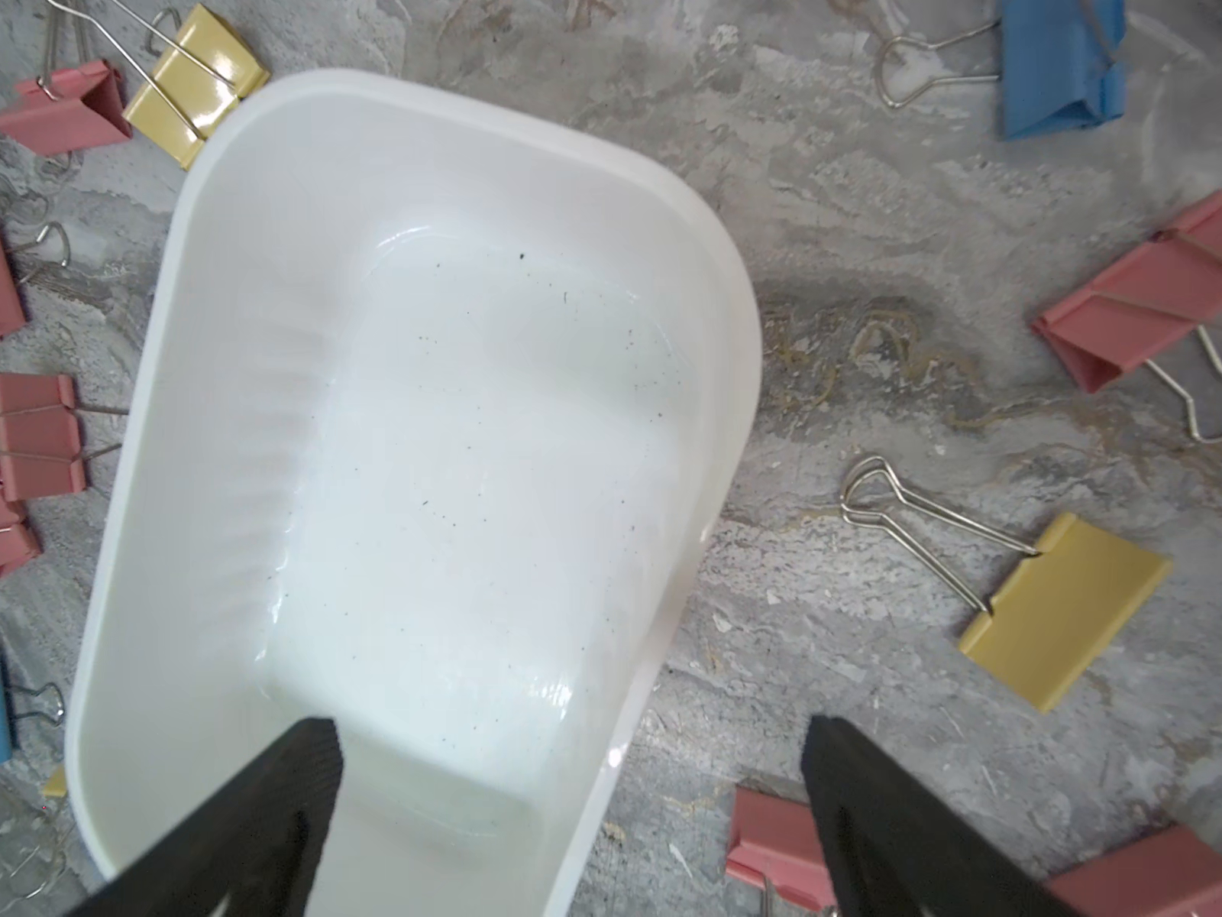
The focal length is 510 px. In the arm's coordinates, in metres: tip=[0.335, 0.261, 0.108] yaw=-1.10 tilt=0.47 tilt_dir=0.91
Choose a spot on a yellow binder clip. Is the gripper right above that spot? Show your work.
Yellow binder clip: pixel (1086, 578)
Going straight down, the gripper lands at: (633, 591)
Offset right in the picture ~ 0.132 m
Offset up in the picture ~ 0.015 m
Picture right, in the arm's axes = (cos(yaw), sin(yaw)) = (cos(-1.10), sin(-1.10)) = (0.454, -0.891)
Picture up, in the arm's axes = (-sin(yaw), cos(yaw)) = (0.891, 0.454)
Move = offset right * picture right + offset up * picture up = 0.132 * (0.454, -0.891) + 0.015 * (0.891, 0.454) = (0.073, -0.111) m
New position = tip + move = (0.335, 0.261) + (0.073, -0.111) = (0.408, 0.150) m
Length of the move = sqrt(0.073**2 + (-0.111)**2) = 0.133 m
Lined up (within 0.02 m)? 0.133 >= 0.02, so no
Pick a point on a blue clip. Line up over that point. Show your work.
Blue clip: pixel (1060, 36)
Going straight down, the gripper lands at: (633, 591)
Offset right in the picture ~ 0.119 m
Offset up in the picture ~ 0.157 m
Picture right, in the arm's axes = (cos(yaw), sin(yaw)) = (cos(-1.10), sin(-1.10)) = (0.454, -0.891)
Picture up, in the arm's axes = (-sin(yaw), cos(yaw)) = (0.891, 0.454)
Move = offset right * picture right + offset up * picture up = 0.119 * (0.454, -0.891) + 0.157 * (0.891, 0.454) = (0.194, -0.035) m
New position = tip + move = (0.335, 0.261) + (0.194, -0.035) = (0.529, 0.226) m
Length of the move = sqrt(0.194**2 + (-0.035)**2) = 0.197 m
Lined up before the move (within 0.02 m)? 0.197 >= 0.02, so no
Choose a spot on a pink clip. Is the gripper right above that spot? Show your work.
Pink clip: pixel (67, 122)
Going straight down, the gripper lands at: (633, 591)
Offset right in the picture ~ -0.241 m
Offset up in the picture ~ 0.175 m
Picture right, in the arm's axes = (cos(yaw), sin(yaw)) = (cos(-1.10), sin(-1.10)) = (0.454, -0.891)
Picture up, in the arm's axes = (-sin(yaw), cos(yaw)) = (0.891, 0.454)
Move = offset right * picture right + offset up * picture up = -0.241 * (0.454, -0.891) + 0.175 * (0.891, 0.454) = (0.047, 0.294) m
New position = tip + move = (0.335, 0.261) + (0.047, 0.294) = (0.382, 0.555) m
Length of the move = sqrt(0.047**2 + 0.294**2) = 0.298 m
Lined up (within 0.02 m)? 0.298 >= 0.02, so no
